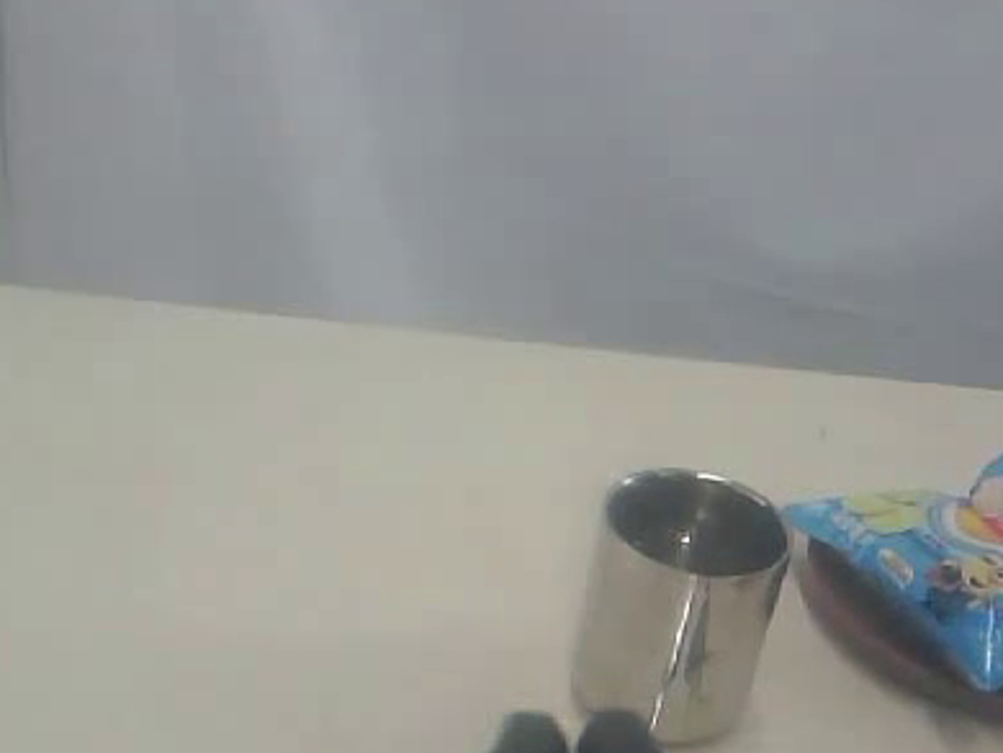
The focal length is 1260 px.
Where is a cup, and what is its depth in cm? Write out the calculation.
Position in the image: (693, 546)
Opposite edges: (589, 579), (764, 631)
Apparent size = √((764 - 589)² + (631 - 579)²) = 183 px
True size ≈ 6.4 cm
Depth = focal length · true size / apparent size = 1260 · 6.4 / 183 = 44.1 cm
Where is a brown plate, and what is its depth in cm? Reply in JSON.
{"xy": [857, 618], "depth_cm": 52.6}
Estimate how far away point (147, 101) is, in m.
0.984
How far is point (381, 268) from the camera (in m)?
1.080
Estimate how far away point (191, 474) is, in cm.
57.2
